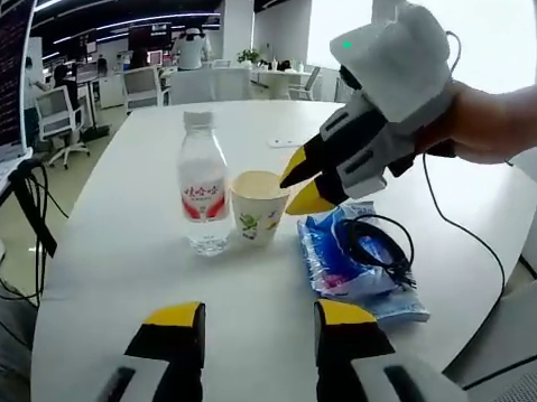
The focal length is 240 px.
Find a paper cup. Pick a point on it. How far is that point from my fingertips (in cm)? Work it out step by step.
Where the fingertips would meet: at (255, 291), depth: about 12.4 cm
Paper cup: at (259, 199), depth: about 25.8 cm
Ahead = object depth - fingertip depth = 25.8 - 12.4 = 13.4 cm
Right of the fingertips: about 0.1 cm
Down from the fingertips: about -5.1 cm
Total distance = sqrt(ahead^2 + right^2 + down^2) = sqrt(13.4^2 + 0.1^2 + (-5.1)^2) = 14.3 cm
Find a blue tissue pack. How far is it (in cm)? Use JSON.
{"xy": [336, 276], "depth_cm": 24.3}
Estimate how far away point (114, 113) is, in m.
3.79
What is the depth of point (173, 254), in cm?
28.5
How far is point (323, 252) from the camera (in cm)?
27.5
